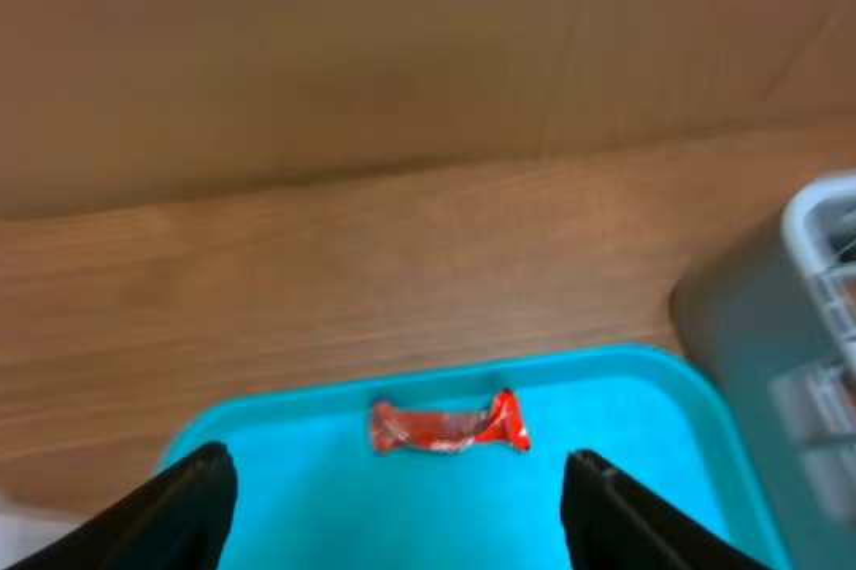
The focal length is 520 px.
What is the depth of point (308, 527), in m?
0.279
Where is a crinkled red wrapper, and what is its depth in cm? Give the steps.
Pixel: (432, 431)
Edges: (372, 422), (521, 420)
Size in pixels = √((521 - 372)² + (422 - 420)²) = 149 px
Physical size ≈ 8.3 cm
Depth = focal length · physical size / size in pixels = 520 · 8.3 / 149 = 29.0 cm
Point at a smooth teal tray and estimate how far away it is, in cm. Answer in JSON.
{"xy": [343, 508], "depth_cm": 28.2}
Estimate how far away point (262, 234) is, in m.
0.363
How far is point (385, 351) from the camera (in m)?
0.321
